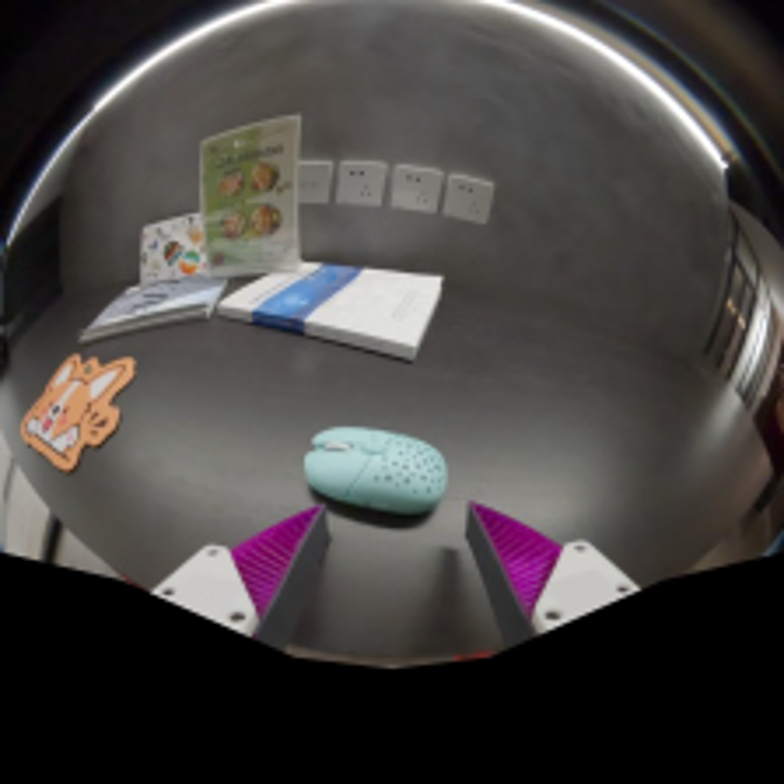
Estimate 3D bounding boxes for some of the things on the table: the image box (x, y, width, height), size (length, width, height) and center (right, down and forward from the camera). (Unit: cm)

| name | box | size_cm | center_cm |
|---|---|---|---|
| mint green computer mouse | [304, 427, 144, 87] | [9.8, 5.0, 3.3] | [-1.2, 5.8, 21.2] |

